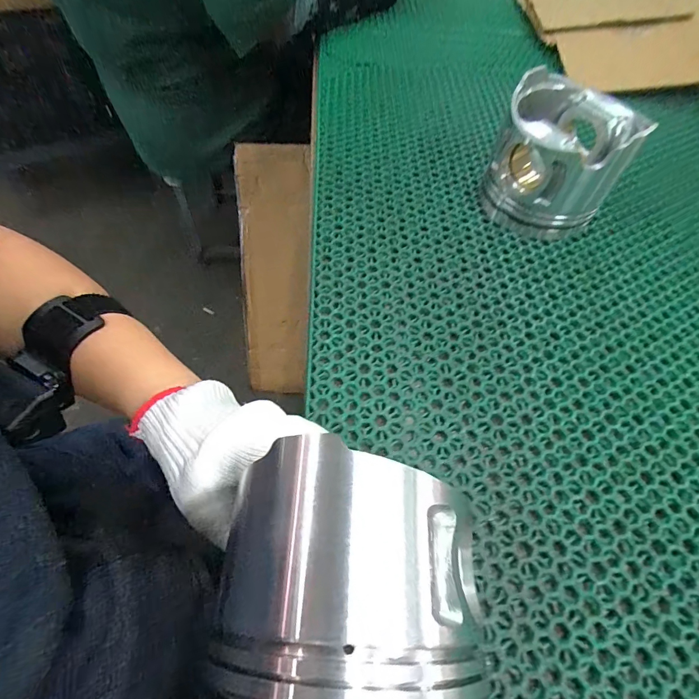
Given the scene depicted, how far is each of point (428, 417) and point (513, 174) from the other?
0.756 ft

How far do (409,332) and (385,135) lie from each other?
26.8 cm

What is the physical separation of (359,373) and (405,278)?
10.3 centimetres

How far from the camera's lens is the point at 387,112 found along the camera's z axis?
18.40 inches

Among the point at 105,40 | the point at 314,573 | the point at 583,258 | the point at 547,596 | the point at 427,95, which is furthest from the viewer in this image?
the point at 105,40

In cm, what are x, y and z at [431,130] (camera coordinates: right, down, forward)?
(9.6, -25.6, 45.2)

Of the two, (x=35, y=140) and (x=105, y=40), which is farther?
(x=35, y=140)

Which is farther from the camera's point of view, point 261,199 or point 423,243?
point 261,199

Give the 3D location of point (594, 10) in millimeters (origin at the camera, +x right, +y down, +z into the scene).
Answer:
(389, -538, 615)

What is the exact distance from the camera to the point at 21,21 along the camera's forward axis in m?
0.803

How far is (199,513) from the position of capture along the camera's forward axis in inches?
7.55

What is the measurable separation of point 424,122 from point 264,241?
0.480 m

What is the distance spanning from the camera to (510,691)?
0.202 meters

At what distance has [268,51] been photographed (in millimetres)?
596

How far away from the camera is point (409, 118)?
463 mm

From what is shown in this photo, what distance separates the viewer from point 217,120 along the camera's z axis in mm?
774

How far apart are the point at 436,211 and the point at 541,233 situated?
0.337ft

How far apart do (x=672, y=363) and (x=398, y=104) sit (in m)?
0.407

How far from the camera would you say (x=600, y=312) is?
1.078ft

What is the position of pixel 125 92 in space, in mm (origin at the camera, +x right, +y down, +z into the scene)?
(-425, -488, 735)

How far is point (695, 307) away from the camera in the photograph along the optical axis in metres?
0.333

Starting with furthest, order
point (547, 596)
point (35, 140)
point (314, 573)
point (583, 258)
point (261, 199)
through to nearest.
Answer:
point (35, 140) → point (261, 199) → point (583, 258) → point (547, 596) → point (314, 573)

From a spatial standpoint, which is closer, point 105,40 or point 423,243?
point 423,243
